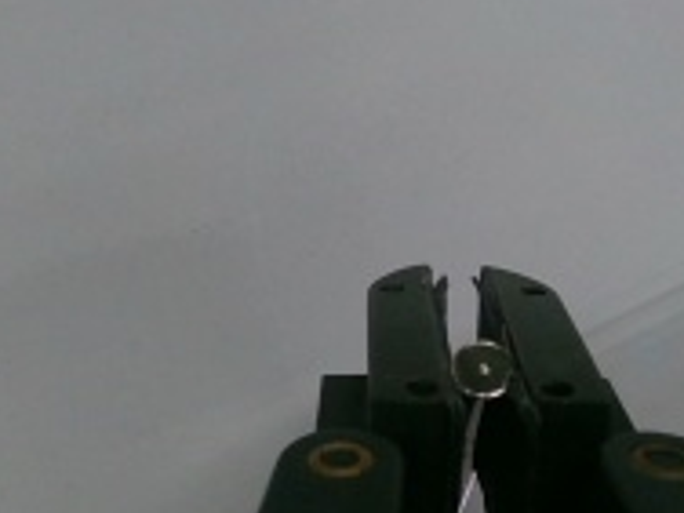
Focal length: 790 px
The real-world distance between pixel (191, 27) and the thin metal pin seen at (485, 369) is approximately 10.4 centimeters.
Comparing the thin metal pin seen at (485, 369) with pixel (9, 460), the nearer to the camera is the thin metal pin seen at (485, 369).
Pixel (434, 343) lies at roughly 8.9 centimeters from the camera.
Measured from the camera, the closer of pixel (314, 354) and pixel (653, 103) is pixel (314, 354).
